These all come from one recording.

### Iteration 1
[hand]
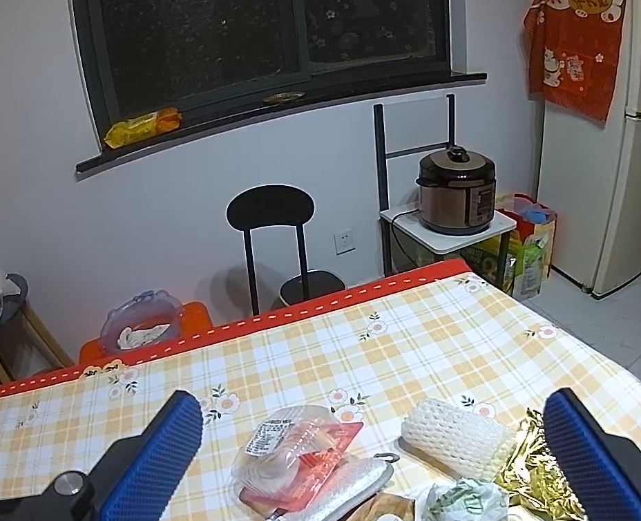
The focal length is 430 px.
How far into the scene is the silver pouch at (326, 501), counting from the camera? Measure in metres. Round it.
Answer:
0.3 m.
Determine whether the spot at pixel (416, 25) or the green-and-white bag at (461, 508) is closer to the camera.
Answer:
The green-and-white bag at (461, 508).

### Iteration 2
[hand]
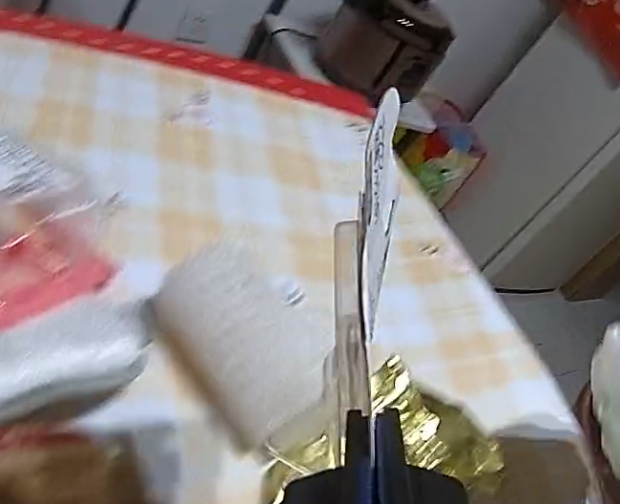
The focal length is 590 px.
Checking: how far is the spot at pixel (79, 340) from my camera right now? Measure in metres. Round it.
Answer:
0.3 m.
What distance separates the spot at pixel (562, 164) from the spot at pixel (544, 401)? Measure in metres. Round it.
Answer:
1.3 m.
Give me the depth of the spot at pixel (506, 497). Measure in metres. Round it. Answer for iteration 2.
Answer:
0.4 m.
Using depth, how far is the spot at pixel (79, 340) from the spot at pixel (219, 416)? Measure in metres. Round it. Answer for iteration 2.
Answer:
0.1 m.
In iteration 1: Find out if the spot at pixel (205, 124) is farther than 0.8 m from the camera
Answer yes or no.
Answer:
Yes.
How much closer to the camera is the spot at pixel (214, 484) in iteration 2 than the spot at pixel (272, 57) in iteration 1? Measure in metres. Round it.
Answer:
1.1 m.
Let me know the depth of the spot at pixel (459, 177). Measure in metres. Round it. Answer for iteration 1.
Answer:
1.3 m.
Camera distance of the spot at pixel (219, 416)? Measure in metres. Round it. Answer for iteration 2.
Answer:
0.3 m.
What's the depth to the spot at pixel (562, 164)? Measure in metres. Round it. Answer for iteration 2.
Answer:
1.6 m.
